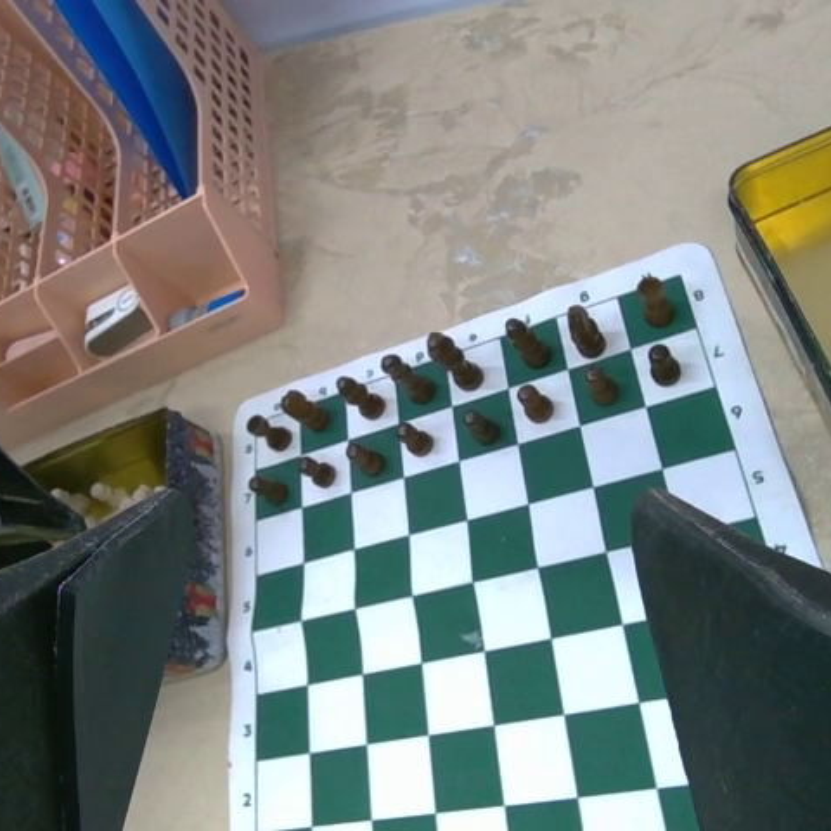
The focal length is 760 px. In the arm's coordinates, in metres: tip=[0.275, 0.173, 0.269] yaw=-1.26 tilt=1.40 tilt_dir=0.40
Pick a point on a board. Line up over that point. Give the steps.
Board: at (483, 693)
Where the gripper would land: (666, 681)
Offset right in the picture ≈ -0.092 m
Offset up in the picture ≈ 0.001 m
Picture right, in the arm's axes = (cos(yaw), sin(yaw)) = (cos(-1.26), sin(-1.26)) = (0.306, -0.952)
Picture up, in the arm's axes = (-sin(yaw), cos(yaw)) = (0.952, 0.306)
Move = offset right × picture right + offset up × picture up = -0.092 × (0.306, -0.952) + 0.001 × (0.952, 0.306) = (-0.027, 0.088) m
Target = tip + move = (0.275, 0.173) + (-0.027, 0.088) = (0.248, 0.261) m
Length of the move = √((-0.027)² + 0.088²) = 0.092 m
Already lined up (within 0.02 m)? 0.092 ≥ 0.02, so no
